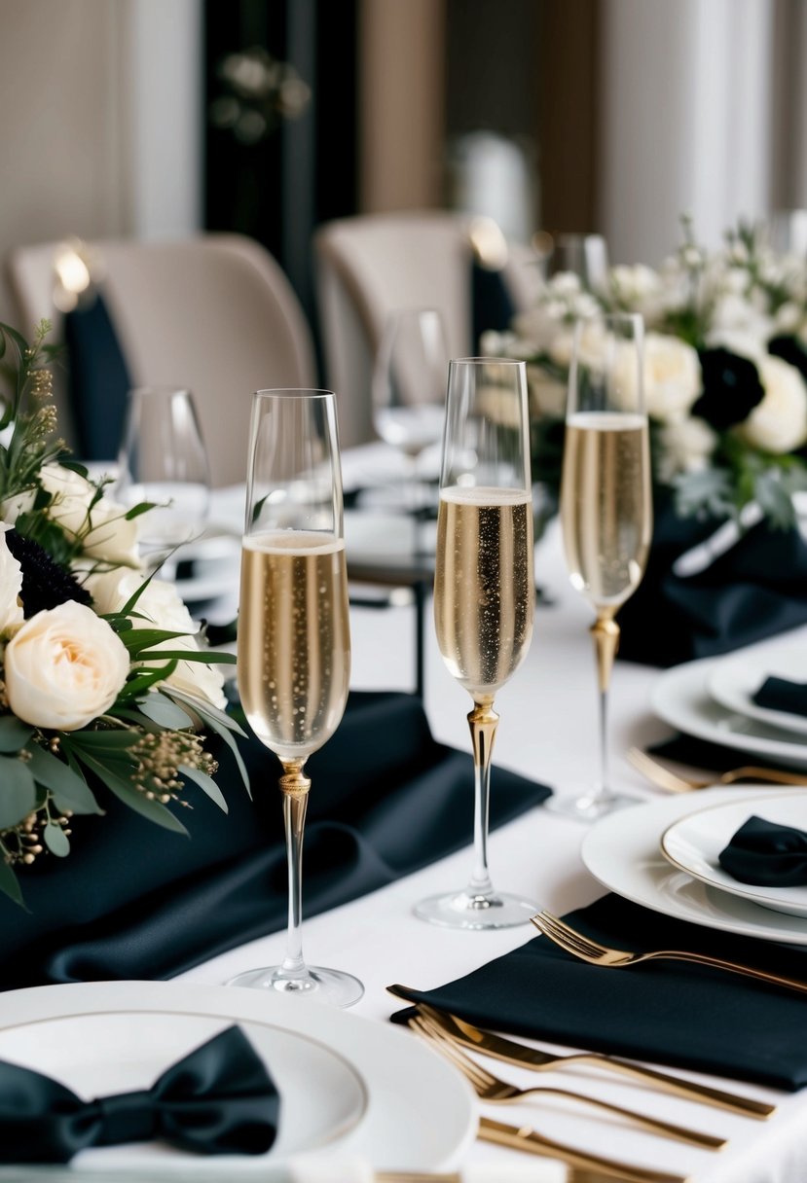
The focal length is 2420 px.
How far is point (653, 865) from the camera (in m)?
1.162
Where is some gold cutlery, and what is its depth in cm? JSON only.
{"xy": [582, 1057], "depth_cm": 98.0}
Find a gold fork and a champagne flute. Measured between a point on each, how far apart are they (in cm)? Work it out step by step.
Gold fork: pixel (514, 1093), depth ~ 94.9 cm
Champagne flute: pixel (296, 631), depth ~ 102.1 cm
Offset across the image ~ 20.0 cm
Depth offset = 102.1 - 94.9 = 7.2 cm
Total distance = sqrt(offset across the image**2 + depth offset**2) = sqrt(20.0**2 + 7.2**2) = 21.3 cm
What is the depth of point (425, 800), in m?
1.264
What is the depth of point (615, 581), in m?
1.346
